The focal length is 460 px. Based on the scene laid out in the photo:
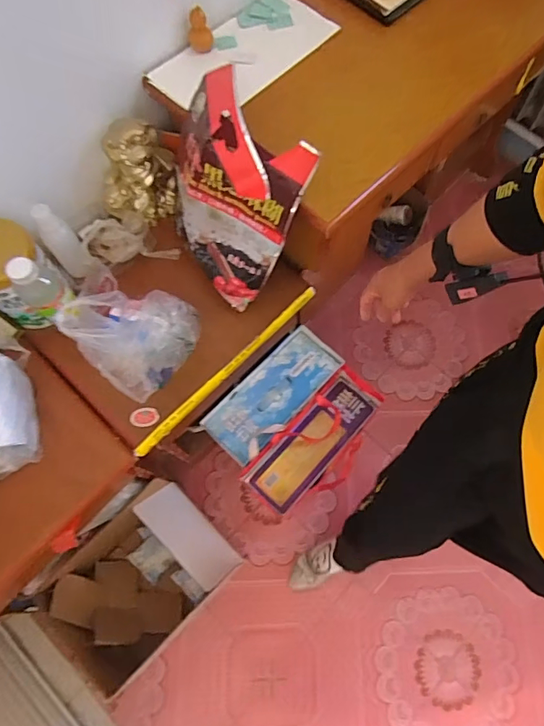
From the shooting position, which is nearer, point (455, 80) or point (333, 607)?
point (455, 80)

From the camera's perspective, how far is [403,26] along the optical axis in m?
0.913

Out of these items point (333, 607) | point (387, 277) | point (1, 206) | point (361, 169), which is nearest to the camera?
point (387, 277)

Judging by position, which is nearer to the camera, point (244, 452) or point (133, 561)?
point (244, 452)

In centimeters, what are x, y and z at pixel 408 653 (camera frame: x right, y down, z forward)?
(35.4, 73.0, 113.1)

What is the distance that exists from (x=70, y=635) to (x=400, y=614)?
0.774m

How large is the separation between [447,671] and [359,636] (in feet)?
0.754

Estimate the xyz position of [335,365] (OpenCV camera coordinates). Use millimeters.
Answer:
(169, 4, 1122)

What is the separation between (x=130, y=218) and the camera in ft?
3.171

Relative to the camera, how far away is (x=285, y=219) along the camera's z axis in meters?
0.726

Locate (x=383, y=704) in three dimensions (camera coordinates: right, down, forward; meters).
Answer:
(0.283, 0.831, 1.101)

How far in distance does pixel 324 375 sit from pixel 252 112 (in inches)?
22.80

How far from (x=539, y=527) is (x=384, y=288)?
418 millimetres

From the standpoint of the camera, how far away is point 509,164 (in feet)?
5.579

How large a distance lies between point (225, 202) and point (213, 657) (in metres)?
1.059

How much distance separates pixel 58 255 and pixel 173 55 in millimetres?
434

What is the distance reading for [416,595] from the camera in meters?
1.184

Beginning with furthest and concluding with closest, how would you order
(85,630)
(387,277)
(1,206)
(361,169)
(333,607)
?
1. (333,607)
2. (85,630)
3. (1,206)
4. (361,169)
5. (387,277)

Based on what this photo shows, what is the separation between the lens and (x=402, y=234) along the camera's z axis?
1382 mm

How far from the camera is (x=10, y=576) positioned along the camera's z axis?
2.707ft

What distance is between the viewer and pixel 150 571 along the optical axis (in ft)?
3.977

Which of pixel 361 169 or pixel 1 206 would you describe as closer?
pixel 361 169

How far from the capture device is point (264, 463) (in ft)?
3.648
